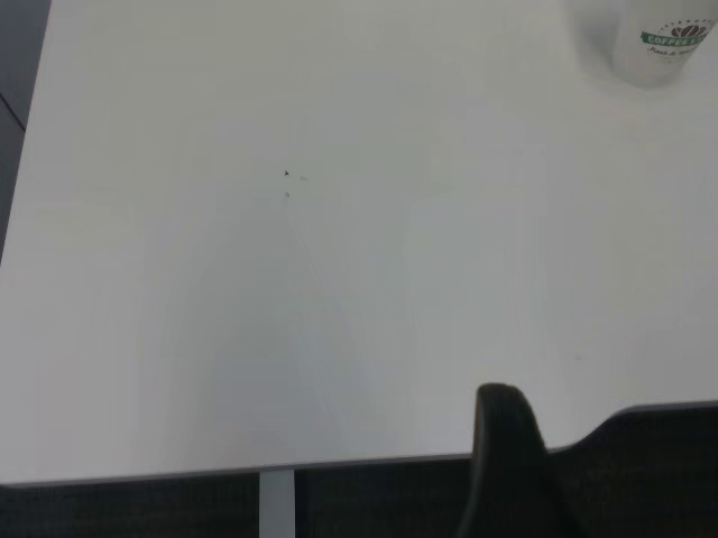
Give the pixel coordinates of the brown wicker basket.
I don't see the brown wicker basket anywhere in the frame.

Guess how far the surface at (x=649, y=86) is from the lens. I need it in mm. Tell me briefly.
The depth is 606mm.

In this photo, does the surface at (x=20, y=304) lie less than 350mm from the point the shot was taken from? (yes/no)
no

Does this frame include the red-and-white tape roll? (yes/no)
no

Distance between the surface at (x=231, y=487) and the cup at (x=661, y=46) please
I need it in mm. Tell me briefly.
It comes to 1084mm.

